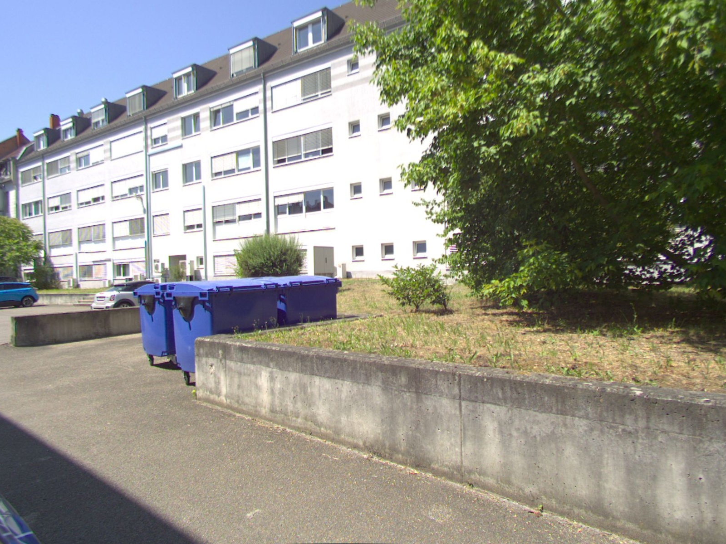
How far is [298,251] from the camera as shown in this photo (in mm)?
20345

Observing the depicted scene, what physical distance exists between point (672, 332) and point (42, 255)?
48202mm

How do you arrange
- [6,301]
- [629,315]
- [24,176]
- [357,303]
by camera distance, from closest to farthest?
1. [629,315]
2. [357,303]
3. [6,301]
4. [24,176]

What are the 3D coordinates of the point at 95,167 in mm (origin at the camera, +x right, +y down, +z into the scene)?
(-21452, -8142, 35419)

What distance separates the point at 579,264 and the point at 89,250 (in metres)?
40.0

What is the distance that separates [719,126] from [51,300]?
33.5m

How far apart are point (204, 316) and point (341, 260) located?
1784 cm

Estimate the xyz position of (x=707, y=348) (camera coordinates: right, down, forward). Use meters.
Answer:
(2.60, 0.56, 3.52)

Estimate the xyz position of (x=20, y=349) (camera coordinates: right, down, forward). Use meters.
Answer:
(-7.18, 1.58, 9.24)

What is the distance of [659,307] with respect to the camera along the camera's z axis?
6.36m

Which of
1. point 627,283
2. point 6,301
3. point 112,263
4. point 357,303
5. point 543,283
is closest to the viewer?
point 543,283

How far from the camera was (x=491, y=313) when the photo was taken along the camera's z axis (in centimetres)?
662

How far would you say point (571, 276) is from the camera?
16.7 ft

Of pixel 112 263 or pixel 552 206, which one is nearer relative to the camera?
pixel 552 206

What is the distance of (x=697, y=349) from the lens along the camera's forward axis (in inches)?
134

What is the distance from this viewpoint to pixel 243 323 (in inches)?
220

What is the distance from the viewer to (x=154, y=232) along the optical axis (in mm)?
31605

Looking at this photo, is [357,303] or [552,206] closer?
[552,206]

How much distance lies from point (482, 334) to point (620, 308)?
2720 mm

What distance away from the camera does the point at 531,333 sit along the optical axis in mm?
4671

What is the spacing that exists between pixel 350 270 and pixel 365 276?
0.97m

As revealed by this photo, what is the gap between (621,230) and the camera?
546 cm

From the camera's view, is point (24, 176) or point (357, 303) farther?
point (24, 176)
